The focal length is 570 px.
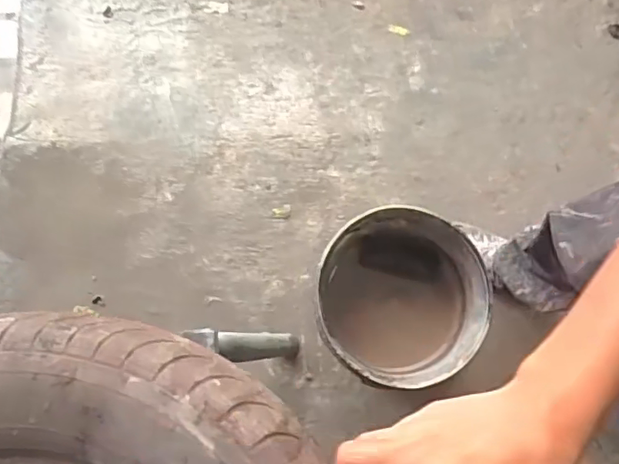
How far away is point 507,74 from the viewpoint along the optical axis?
1408 mm

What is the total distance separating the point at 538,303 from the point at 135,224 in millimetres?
898

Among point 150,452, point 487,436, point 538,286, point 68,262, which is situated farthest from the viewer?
point 68,262

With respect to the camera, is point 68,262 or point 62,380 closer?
point 62,380

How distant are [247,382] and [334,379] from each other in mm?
857

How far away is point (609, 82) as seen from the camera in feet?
4.583

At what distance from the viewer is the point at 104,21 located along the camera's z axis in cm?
135.6

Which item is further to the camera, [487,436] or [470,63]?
[470,63]

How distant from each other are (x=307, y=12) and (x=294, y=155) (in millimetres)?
364

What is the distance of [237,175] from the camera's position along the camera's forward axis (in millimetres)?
1367

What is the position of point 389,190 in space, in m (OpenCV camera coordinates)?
(0.191, -0.098, 1.369)

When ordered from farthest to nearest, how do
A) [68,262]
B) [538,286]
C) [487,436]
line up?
[68,262]
[538,286]
[487,436]

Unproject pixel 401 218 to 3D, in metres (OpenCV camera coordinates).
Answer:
(0.175, -0.025, 1.084)

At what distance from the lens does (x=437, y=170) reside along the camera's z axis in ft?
4.551

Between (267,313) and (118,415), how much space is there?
2.983ft

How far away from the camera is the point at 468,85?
4.620ft

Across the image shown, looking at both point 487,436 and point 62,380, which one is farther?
point 62,380

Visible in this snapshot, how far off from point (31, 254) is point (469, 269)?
95.6cm

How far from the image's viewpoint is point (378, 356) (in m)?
1.324

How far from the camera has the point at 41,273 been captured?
129.0 cm

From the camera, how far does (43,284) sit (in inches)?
50.53

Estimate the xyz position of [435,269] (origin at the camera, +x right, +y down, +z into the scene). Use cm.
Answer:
(28.1, 8.3, 127.6)

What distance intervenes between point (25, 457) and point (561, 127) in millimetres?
1345
